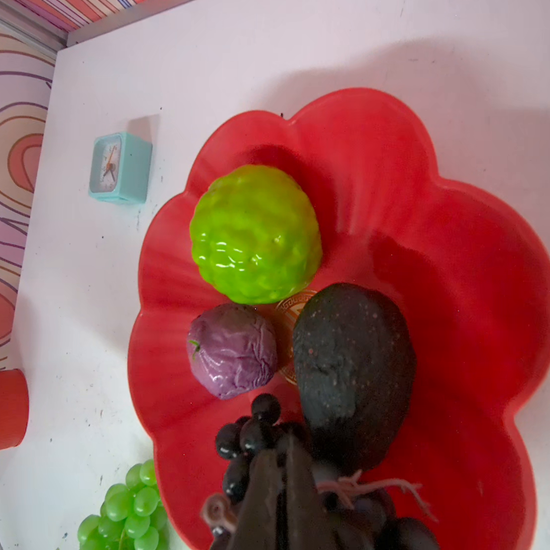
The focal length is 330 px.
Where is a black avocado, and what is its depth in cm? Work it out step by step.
Location: (356, 360)
Edges: (298, 386), (415, 365)
Span in pixels = sqrt((415 - 298)^2 + (386 - 365)^2) = 119 px
Real span: about 5.2 cm
Distance from the camera = focal length * real span / span in pixels = 330 * 5.2 / 119 = 14.4 cm
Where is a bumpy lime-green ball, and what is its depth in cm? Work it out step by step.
Location: (253, 226)
Edges: (197, 264), (312, 208)
Span in pixels = sqrt((312 - 197)^2 + (264 - 208)^2) = 128 px
Real span: about 7.1 cm
Distance from the camera = focal length * real span / span in pixels = 330 * 7.1 / 128 = 18.3 cm
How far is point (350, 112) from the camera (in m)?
0.168
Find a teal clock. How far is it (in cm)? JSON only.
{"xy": [121, 151], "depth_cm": 33.3}
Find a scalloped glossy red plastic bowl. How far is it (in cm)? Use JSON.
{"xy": [422, 238], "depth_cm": 16.3}
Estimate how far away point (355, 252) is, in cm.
20.6
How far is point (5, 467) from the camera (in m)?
0.503
